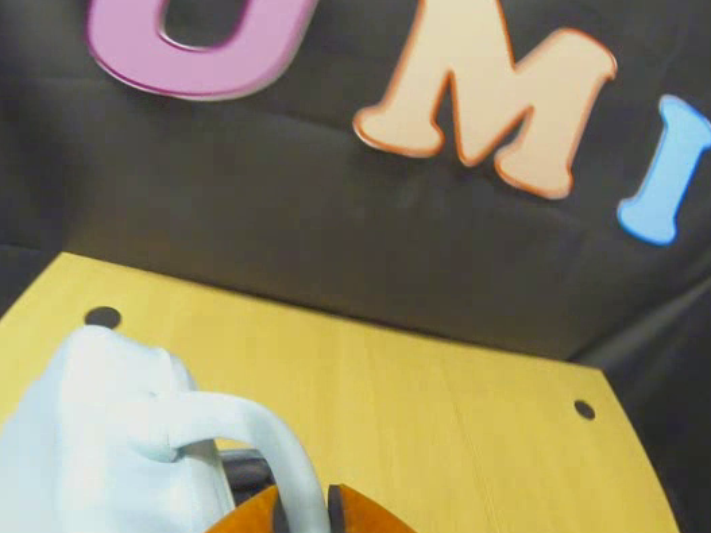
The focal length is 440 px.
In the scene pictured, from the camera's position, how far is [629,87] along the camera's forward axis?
497mm

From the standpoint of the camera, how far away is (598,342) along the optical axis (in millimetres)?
758

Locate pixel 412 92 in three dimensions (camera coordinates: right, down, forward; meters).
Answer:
(0.072, -0.244, 0.490)

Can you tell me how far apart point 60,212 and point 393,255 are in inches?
19.97

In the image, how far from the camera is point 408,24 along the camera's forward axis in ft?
1.456

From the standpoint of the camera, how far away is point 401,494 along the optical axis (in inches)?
16.62

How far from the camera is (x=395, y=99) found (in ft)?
1.620

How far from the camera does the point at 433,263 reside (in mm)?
638

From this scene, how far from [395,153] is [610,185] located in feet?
1.154

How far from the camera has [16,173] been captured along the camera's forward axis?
1.580 ft

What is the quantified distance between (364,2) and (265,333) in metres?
0.522

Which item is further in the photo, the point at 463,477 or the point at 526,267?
the point at 526,267

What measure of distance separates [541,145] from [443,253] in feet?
0.762

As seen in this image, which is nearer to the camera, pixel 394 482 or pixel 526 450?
pixel 394 482

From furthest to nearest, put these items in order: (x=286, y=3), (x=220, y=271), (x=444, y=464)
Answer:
(x=220, y=271)
(x=444, y=464)
(x=286, y=3)

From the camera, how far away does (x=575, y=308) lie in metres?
0.714

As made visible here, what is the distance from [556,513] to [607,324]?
43.3 cm

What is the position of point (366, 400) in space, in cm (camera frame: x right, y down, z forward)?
(1.6, 20.1, 54.7)

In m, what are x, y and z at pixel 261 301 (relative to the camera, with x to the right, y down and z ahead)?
(-0.148, 0.061, 0.663)

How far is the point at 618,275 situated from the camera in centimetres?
67.8

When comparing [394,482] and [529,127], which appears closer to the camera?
[394,482]

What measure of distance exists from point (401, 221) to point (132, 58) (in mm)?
432

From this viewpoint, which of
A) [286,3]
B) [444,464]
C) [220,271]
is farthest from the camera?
[220,271]
